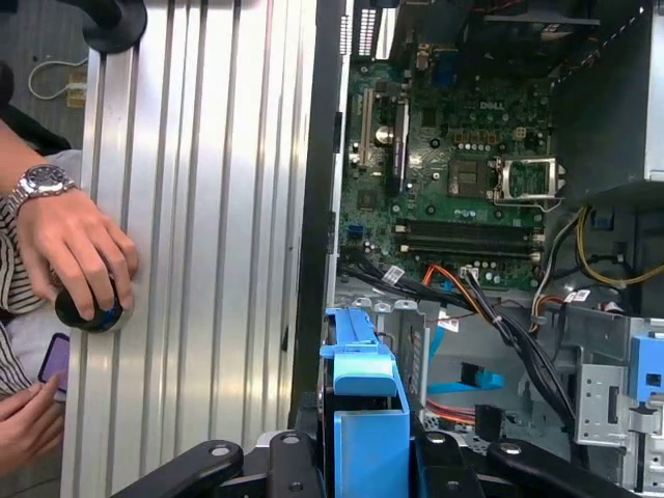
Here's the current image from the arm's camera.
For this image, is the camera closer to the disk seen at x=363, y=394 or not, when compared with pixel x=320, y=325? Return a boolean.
true
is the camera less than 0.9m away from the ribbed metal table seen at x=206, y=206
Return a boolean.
true
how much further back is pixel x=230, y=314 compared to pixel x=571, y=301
0.099m
